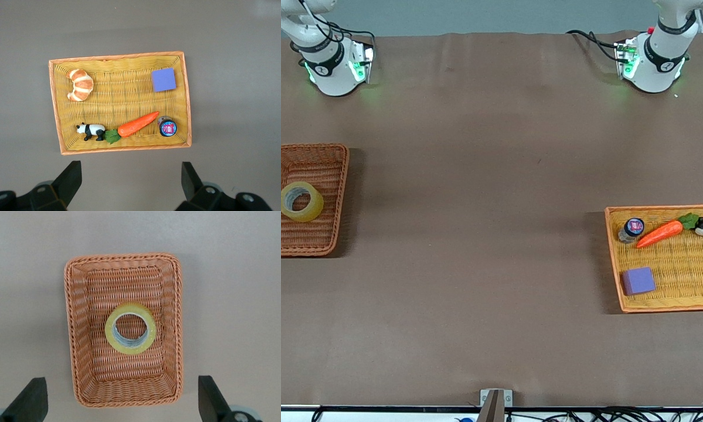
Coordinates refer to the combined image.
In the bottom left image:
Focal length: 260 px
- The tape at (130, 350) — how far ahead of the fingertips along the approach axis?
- 39 cm
